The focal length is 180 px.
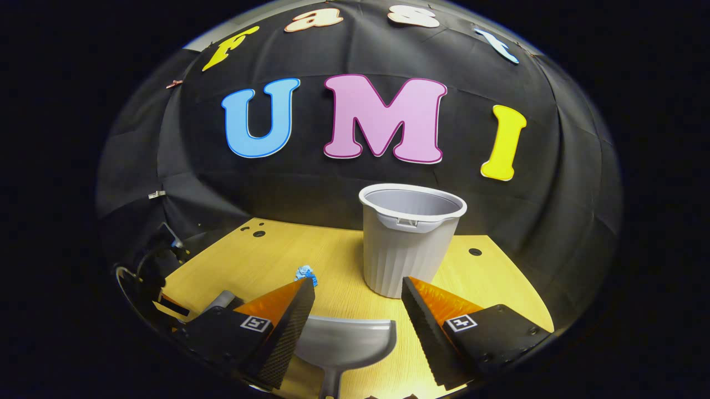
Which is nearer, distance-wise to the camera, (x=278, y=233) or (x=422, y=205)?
(x=422, y=205)

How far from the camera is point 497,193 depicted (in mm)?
484

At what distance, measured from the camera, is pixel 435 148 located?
18.01 inches

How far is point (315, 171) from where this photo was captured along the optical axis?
0.553 meters

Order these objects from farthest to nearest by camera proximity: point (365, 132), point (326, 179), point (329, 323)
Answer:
1. point (326, 179)
2. point (365, 132)
3. point (329, 323)

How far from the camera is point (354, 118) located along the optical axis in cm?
45.2

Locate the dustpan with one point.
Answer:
(346, 343)

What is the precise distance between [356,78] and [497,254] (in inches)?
30.85

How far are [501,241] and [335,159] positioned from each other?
30.51 inches

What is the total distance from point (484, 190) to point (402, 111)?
15.79 inches

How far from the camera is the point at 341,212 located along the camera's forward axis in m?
0.619

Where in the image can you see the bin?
[407, 244]

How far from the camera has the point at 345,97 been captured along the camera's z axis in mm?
422

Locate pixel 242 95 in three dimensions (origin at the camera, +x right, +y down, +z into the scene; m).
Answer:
(-0.413, -0.449, 0.420)

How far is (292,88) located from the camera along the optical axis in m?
0.417

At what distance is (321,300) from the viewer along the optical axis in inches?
13.15

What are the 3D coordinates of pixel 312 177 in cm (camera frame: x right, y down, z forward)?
(-14.3, -10.1, 56.5)

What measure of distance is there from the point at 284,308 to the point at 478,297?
17.38 inches
